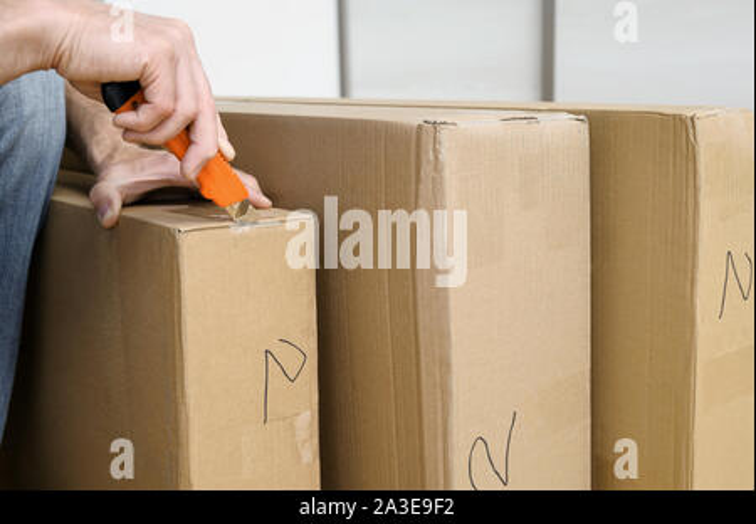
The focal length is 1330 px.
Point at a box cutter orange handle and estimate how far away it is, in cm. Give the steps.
Location: (178, 145)
Edge pixels: (108, 83), (241, 200)
Size in pixels = sqrt((241 - 108)^2 + (200 - 83)^2) = 177 px
Real size ≈ 14.8 cm
Distance from the camera = focal length * real size / size in pixels = 1330 * 14.8 / 177 = 111.2 cm
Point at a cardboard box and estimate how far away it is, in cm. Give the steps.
Location: (419, 330)
Edge pixels: (378, 108), (506, 487)
Size in pixels = sqrt((506 - 378)^2 + (487 - 108)^2) = 400 px
Real size ≈ 34.4 cm
Distance from the camera = focal length * real size / size in pixels = 1330 * 34.4 / 400 = 114.4 cm
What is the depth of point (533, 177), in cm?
113.2
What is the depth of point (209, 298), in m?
1.093
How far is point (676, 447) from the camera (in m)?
1.211
